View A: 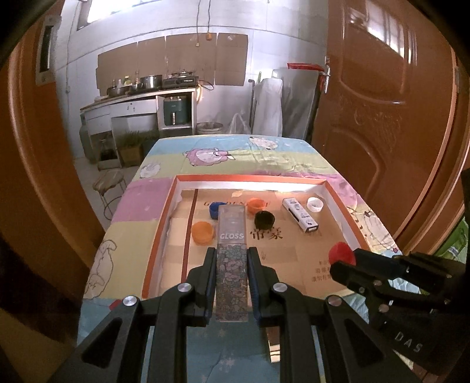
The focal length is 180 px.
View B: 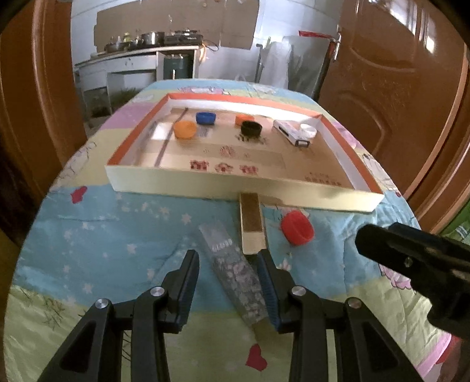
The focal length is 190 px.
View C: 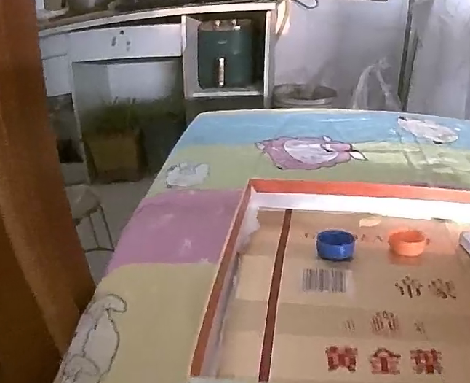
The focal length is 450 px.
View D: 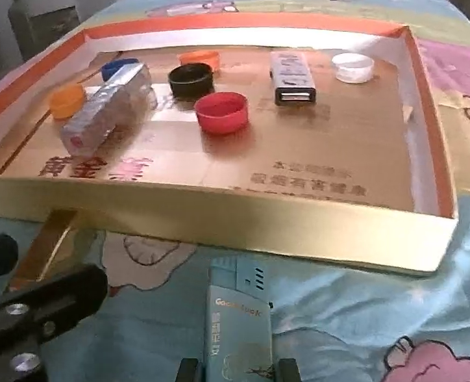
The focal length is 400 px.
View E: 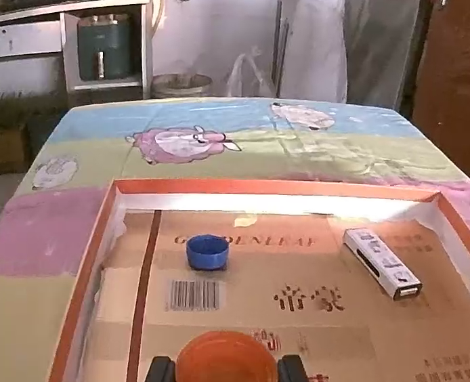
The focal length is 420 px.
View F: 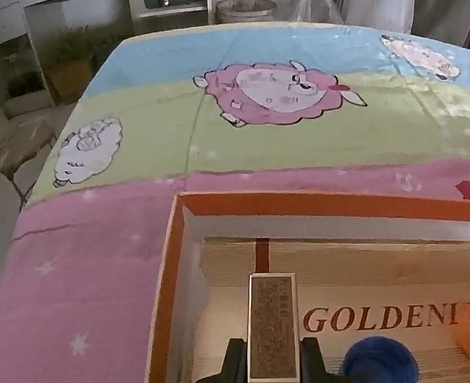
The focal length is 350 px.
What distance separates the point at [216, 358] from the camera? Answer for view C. I'd estimate 268 mm.
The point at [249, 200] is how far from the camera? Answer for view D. Depth: 145 mm.
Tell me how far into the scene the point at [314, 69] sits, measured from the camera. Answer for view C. Depth: 2120 mm.
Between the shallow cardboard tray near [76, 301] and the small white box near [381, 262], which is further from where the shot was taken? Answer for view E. The small white box is more distant.
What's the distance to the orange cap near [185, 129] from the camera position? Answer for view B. The orange cap near [185, 129] sits about 235 mm away.
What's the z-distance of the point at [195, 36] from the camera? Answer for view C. Looks like 1738 mm.
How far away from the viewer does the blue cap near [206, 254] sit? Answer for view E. Looks like 282 mm.
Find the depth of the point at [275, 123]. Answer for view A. About 1325 mm from the camera.
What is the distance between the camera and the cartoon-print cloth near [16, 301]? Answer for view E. 257 mm, roughly.
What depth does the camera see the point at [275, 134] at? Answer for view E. The depth is 526 mm.
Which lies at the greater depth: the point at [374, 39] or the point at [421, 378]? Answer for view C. I'd go with the point at [374, 39].
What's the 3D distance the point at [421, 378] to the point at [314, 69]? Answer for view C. That's roughly 2031 mm.
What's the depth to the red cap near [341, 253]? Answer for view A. It's 138 mm away.
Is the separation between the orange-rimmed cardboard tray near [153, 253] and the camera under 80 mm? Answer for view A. no
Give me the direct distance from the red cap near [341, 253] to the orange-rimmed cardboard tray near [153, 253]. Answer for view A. Straight line: 202 mm.
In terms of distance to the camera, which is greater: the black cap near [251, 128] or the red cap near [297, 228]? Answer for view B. Looks like the black cap.
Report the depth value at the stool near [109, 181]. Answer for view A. About 995 mm from the camera.
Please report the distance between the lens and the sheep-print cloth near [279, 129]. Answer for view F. Around 235 mm.
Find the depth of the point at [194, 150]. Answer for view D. I'd estimate 221 mm.
